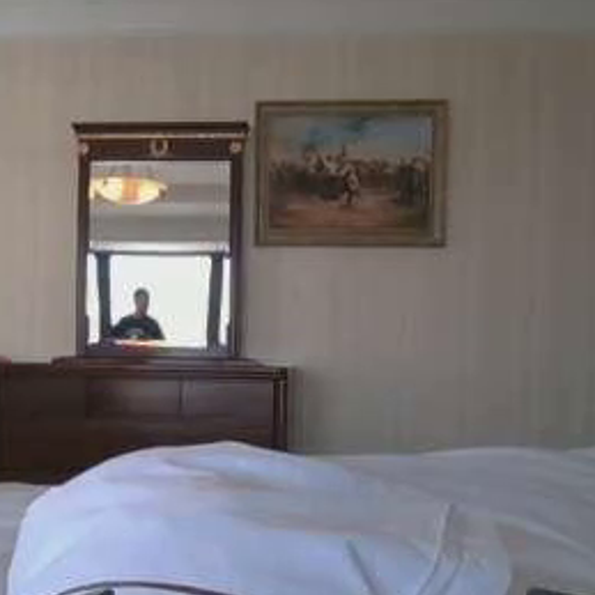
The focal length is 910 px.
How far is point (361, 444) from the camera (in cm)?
385.3
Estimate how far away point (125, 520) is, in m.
0.630
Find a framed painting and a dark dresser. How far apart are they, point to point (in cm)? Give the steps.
Framed painting: pixel (348, 168), depth ~ 381.1 cm
Dark dresser: pixel (72, 412), depth ~ 346.8 cm
Gap across the image ~ 148.8 cm
Depth gap = 381.1 - 346.8 = 34.3 cm
Total distance = sqrt(gap across the image**2 + depth gap**2) = sqrt(148.8**2 + 34.3**2) = 152.7 cm
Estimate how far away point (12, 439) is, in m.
3.494
